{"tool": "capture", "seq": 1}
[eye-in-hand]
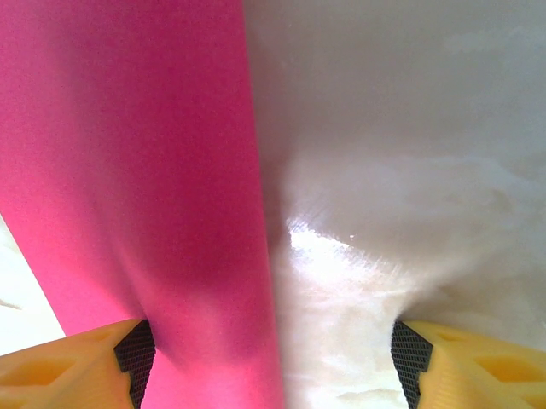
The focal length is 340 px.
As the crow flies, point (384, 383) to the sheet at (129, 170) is 95 mm.
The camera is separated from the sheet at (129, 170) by 73 mm.
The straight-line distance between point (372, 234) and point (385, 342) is 36 mm.
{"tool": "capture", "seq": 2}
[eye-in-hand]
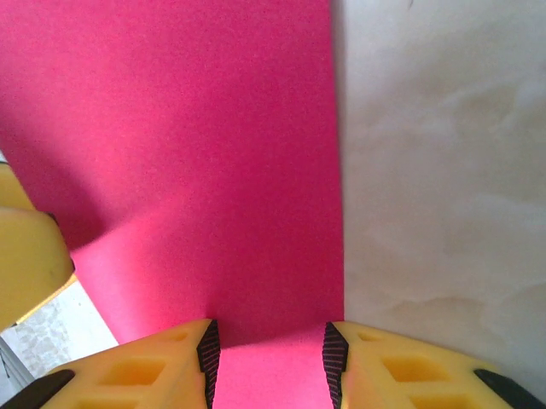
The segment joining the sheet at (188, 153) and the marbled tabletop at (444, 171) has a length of 61 mm.
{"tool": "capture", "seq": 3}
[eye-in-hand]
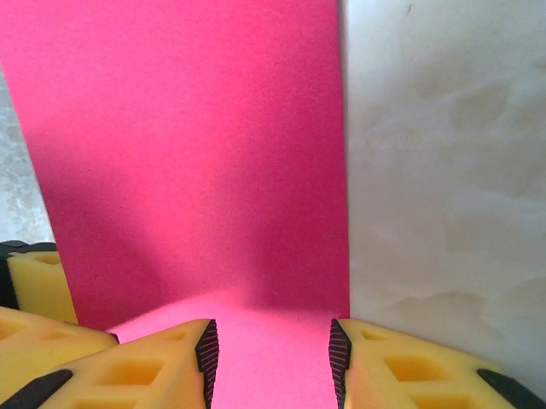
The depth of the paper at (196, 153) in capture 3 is 93 mm.
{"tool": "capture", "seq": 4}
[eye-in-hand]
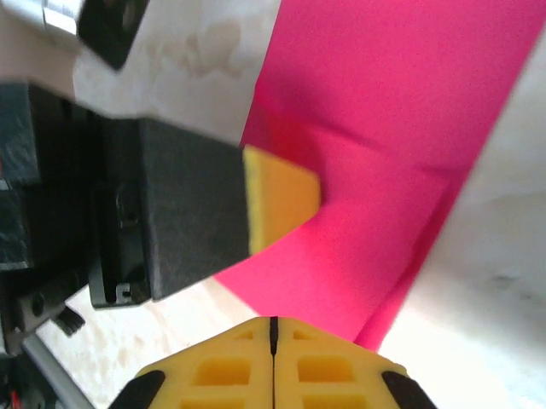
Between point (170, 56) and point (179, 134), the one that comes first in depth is point (179, 134).
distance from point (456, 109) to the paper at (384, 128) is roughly 24 mm
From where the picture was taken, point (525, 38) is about 96 mm away.
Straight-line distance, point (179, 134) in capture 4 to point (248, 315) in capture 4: 101 mm.
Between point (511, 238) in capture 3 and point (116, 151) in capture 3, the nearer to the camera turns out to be point (511, 238) in capture 3.
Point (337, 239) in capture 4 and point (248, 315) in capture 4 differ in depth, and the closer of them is point (337, 239) in capture 4.
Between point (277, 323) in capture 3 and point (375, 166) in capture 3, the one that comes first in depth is point (375, 166) in capture 3.
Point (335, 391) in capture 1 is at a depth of 109 mm.
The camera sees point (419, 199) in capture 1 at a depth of 71 mm.
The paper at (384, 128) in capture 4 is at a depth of 121 mm.
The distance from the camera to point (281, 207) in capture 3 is 89 mm.
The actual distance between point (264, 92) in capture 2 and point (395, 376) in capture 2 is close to 69 mm.
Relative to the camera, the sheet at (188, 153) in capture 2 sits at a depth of 88 mm.
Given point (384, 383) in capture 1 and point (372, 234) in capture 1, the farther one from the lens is point (384, 383) in capture 1.
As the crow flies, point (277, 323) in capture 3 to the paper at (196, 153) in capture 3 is 55 mm.
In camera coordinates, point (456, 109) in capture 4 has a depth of 107 mm.
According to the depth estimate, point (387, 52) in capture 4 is 119 mm from the camera.
